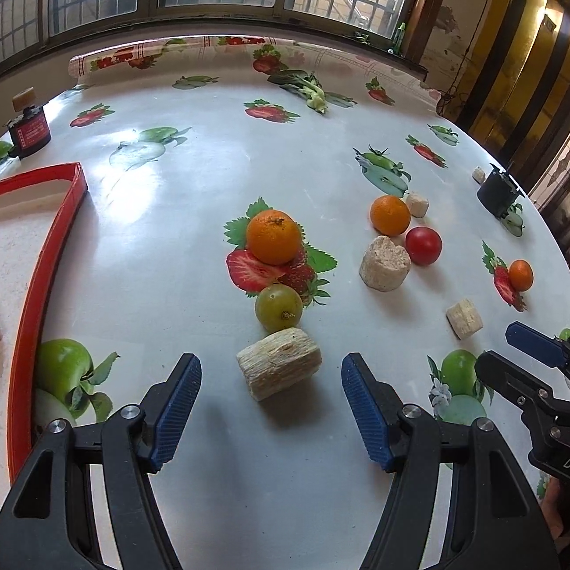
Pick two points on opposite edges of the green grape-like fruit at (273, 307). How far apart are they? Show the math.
True span ≈ 2.5 cm
Opposite edges: (255, 313), (301, 299)
Apparent span = sqrt((301 - 255)^2 + (313 - 299)^2) = 48 px
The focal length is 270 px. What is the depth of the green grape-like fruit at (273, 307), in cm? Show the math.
Distance from the camera = focal length * true span / apparent span = 270 * 2.5 / 48 = 14.1 cm
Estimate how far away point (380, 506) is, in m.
0.105
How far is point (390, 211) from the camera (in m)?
0.197
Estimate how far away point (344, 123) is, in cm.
33.8
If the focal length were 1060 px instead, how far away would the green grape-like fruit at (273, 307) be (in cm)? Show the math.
Distance from the camera = focal length * true span / apparent span = 1060 * 2.5 / 48 = 55.2 cm
